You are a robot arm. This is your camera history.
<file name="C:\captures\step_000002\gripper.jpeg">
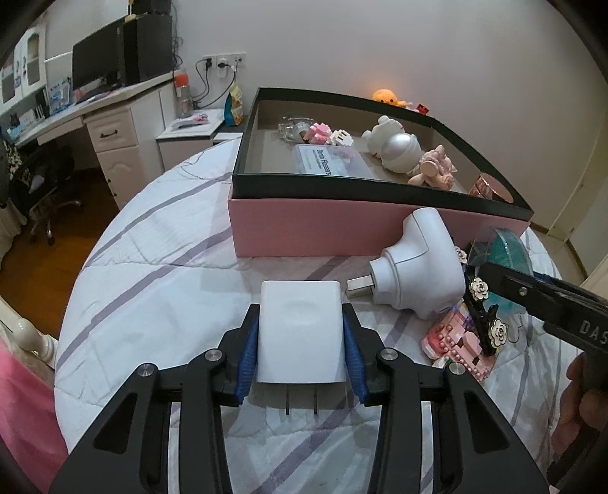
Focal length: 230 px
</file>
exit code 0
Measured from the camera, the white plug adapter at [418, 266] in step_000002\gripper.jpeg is 10.7 cm away.
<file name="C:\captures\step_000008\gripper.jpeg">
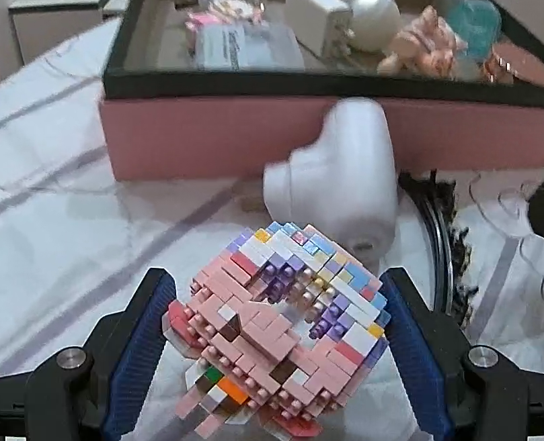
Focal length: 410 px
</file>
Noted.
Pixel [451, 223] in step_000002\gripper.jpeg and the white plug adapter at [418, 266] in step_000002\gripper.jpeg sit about 6.5 cm from each other.
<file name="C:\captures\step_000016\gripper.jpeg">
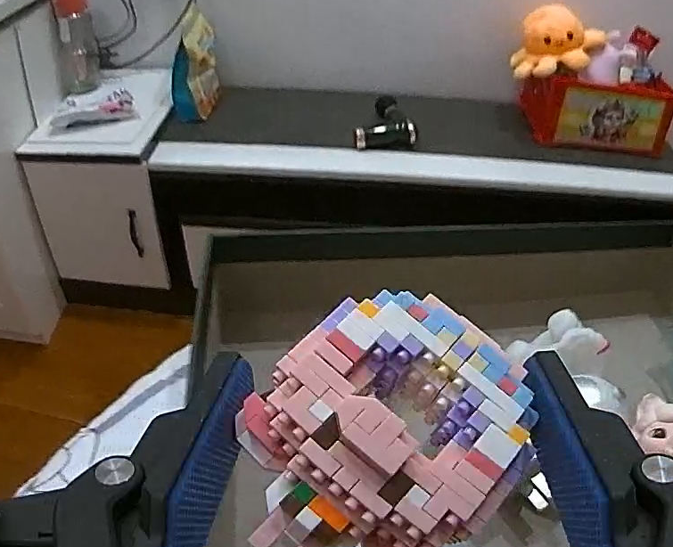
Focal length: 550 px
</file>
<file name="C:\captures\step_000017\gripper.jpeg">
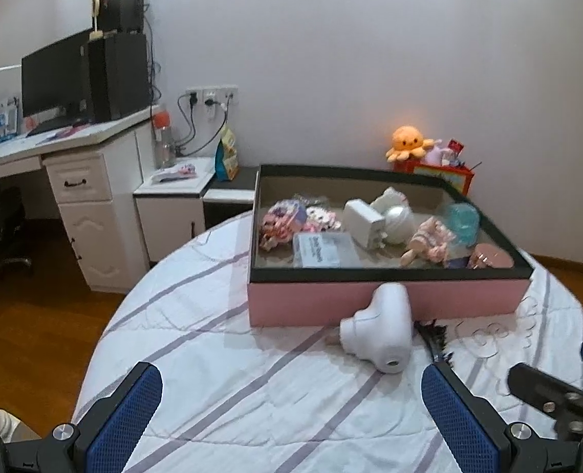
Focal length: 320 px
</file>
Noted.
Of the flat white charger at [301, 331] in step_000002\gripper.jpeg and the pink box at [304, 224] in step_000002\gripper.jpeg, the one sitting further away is the pink box.
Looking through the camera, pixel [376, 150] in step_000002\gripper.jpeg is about 23.7 cm away.
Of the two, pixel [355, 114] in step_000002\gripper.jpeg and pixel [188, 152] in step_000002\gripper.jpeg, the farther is pixel [188, 152] in step_000002\gripper.jpeg.
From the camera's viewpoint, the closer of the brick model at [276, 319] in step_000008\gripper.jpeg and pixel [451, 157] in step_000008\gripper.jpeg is the brick model at [276, 319] in step_000008\gripper.jpeg.
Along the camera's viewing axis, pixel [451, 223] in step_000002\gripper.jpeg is 14.0 cm out.
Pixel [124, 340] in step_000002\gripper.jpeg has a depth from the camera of 9.7 cm.
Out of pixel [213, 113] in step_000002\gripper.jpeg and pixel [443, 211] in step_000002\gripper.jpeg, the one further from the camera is pixel [213, 113] in step_000002\gripper.jpeg.
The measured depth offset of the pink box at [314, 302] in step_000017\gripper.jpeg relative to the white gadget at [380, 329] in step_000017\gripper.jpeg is 3.7 cm.
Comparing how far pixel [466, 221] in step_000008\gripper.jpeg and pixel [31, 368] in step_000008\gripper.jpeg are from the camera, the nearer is pixel [31, 368] in step_000008\gripper.jpeg.
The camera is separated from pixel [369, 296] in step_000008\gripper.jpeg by 10.3 cm.
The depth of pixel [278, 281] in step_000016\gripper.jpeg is 28.4 cm.
